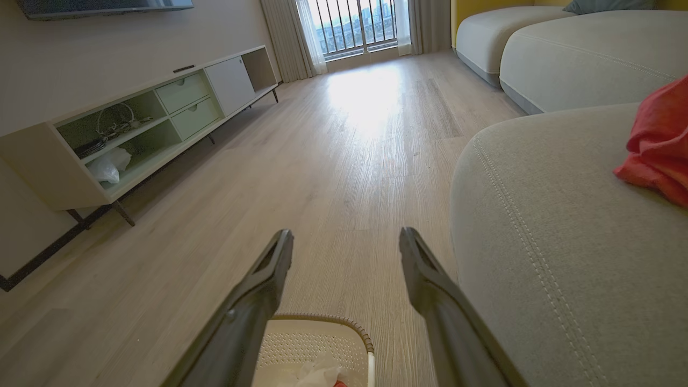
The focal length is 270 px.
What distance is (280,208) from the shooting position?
1.04 metres

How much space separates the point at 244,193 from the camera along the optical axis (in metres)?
1.20

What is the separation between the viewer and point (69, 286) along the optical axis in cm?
94.5

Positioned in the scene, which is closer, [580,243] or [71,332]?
[580,243]

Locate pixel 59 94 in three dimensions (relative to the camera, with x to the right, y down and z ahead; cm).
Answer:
(-131.0, -45.3, 117.9)

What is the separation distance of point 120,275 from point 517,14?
2309mm

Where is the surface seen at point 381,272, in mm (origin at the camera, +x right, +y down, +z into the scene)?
(98, 204, 684)

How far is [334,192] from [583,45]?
0.92 meters

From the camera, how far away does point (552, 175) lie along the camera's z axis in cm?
29.7

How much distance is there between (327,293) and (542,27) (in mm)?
1367

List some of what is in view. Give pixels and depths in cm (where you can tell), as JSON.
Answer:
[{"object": "railed window", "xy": [360, 24]}, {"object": "low pale cabinet", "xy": [162, 117], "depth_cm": 134.9}]

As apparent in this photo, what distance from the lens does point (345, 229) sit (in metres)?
0.85

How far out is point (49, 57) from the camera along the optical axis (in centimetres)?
114.0

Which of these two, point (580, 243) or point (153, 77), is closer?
point (580, 243)

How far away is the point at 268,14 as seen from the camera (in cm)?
301.7

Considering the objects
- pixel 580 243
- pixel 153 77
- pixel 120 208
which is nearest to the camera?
pixel 580 243

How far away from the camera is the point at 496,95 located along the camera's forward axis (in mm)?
1488

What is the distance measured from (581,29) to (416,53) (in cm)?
242.9
